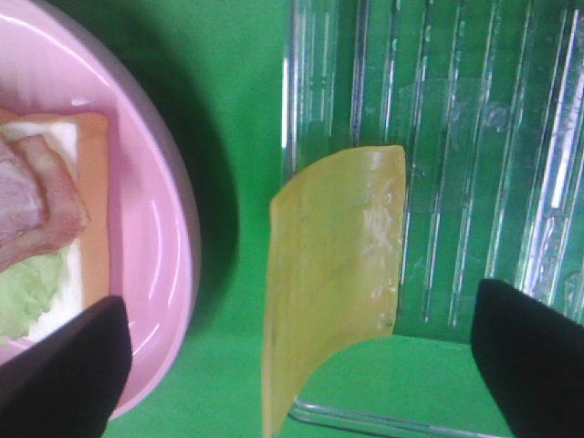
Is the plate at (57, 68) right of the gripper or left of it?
Left.
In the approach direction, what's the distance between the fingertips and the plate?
About 3.7 in.
